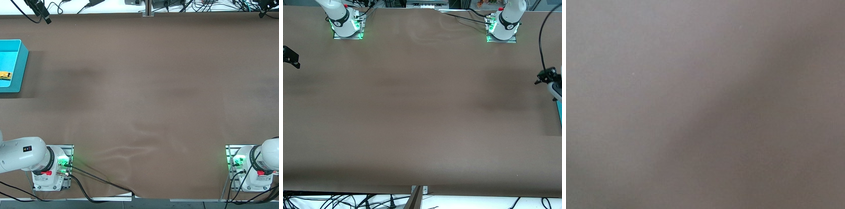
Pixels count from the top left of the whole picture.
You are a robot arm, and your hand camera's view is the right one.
Question: From the camera's point of view, is the surface at (x=612, y=205) more than 76 cm away?
Answer: no

Question: Distance of the surface at (x=612, y=36) from the lens?
Answer: 51.8 cm

Question: The surface at (x=800, y=37) is how far from the camera?
Answer: 52.3 cm

Question: For this image, determine the depth of the surface at (x=682, y=65).
Answer: 53.1 cm

